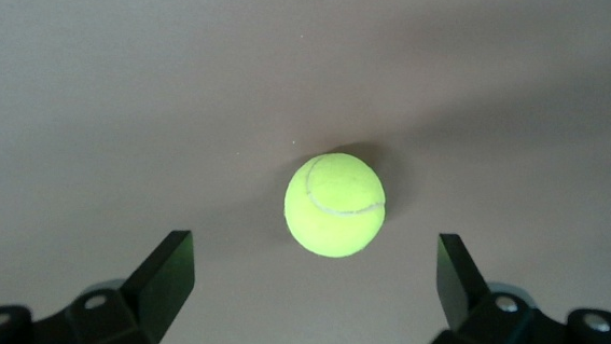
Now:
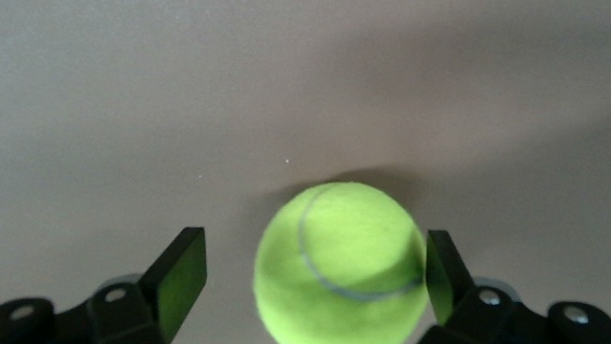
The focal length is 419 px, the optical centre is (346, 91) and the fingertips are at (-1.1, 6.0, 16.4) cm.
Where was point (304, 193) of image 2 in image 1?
[308, 161]
